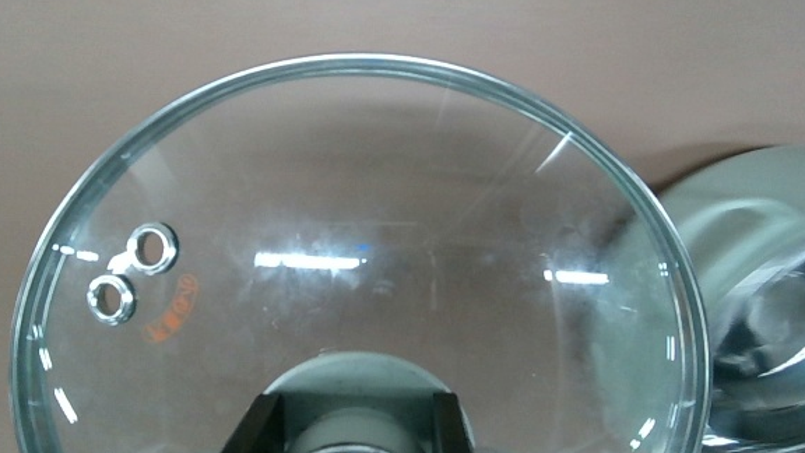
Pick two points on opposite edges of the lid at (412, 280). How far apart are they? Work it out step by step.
Physical size ≈ 23.4 cm
Edge pixels: (30, 265), (694, 292)
Size in the image = √((694 − 30)² + (292 − 265)²) = 665 px
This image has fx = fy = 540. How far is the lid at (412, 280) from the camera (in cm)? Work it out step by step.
Distance = focal length × physical size ÷ size in the image = 540 × 23.4 ÷ 665 = 19.0 cm
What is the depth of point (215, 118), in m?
0.194
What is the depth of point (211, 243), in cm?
20.1
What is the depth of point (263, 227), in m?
0.208
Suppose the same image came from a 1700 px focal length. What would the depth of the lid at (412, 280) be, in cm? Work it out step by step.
Distance = focal length × physical size ÷ size in the image = 1700 × 23.4 ÷ 665 = 59.8 cm
